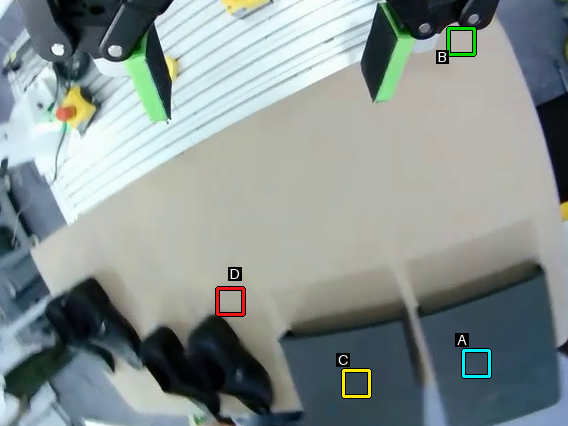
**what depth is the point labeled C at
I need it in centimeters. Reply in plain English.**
The range from the camera to the point labeled C is 55.1 cm.

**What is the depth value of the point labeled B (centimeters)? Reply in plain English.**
In this image, the depth of the point labeled B is roughly 41.4 cm.

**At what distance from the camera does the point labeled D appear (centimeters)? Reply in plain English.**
The camera sees the point labeled D at a depth of 67.8 cm.

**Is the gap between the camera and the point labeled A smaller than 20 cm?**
no

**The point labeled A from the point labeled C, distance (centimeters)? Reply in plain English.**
The vector from the point labeled A to the point labeled C has a length of 19.9 cm.

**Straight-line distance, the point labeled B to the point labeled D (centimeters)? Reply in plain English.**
The vector from the point labeled B to the point labeled D has a length of 59.3 cm.

